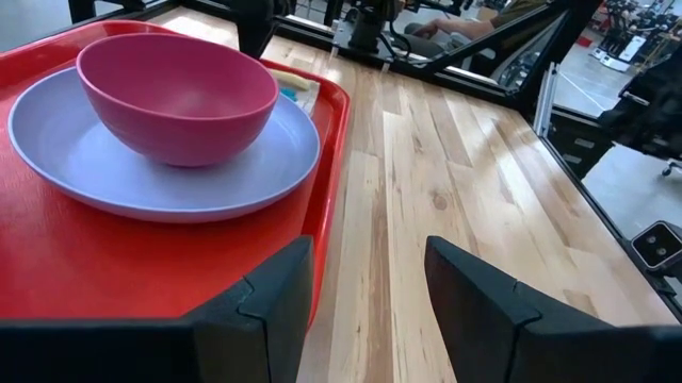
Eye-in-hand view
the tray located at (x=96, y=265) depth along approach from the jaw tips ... 0.098 metres
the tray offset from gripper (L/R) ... Left 0.173 metres
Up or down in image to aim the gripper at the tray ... Down
